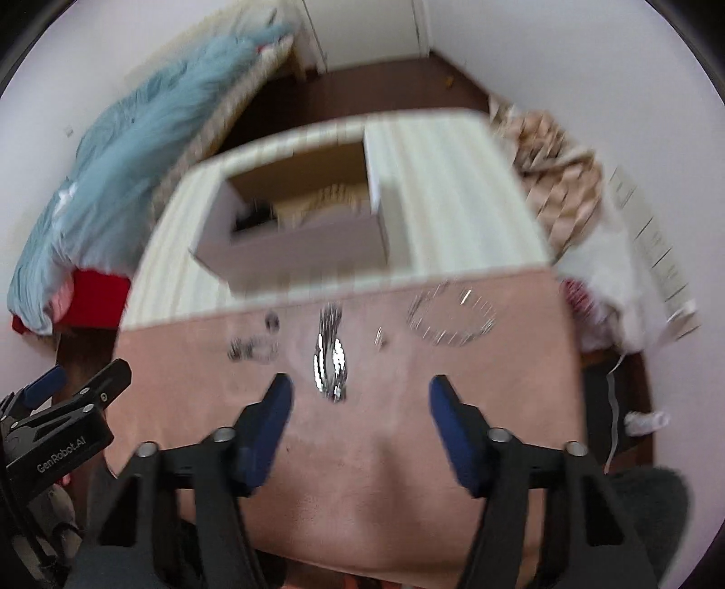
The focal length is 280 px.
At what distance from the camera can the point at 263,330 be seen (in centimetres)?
25.7

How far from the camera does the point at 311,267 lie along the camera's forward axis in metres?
0.269

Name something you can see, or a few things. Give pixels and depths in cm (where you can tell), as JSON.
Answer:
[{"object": "white power strip", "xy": [666, 272]}, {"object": "black band", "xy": [251, 218]}, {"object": "thin silver bracelet", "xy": [453, 317]}, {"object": "pink mat", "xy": [362, 431], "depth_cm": 20.3}, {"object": "small ring", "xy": [271, 321]}, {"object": "thick silver chain", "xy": [330, 358]}]

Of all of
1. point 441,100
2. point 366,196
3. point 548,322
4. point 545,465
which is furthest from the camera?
point 441,100

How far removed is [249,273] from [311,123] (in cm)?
137.1

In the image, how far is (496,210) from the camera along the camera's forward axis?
0.262 m

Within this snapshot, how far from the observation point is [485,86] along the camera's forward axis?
1018mm

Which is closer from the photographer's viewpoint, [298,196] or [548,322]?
[548,322]

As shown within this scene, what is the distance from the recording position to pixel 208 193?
38.7cm

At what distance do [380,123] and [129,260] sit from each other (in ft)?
1.667

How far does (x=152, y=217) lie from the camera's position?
447mm

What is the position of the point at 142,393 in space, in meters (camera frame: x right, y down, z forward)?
(-0.273, 0.107, 0.258)

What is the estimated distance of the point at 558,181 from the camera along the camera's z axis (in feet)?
1.750

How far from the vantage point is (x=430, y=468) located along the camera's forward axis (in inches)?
7.12

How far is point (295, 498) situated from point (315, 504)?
0.059 feet

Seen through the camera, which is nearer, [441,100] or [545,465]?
[545,465]

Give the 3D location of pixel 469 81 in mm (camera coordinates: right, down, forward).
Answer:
(645, -1349, 1156)

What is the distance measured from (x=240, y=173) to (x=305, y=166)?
3.07 inches
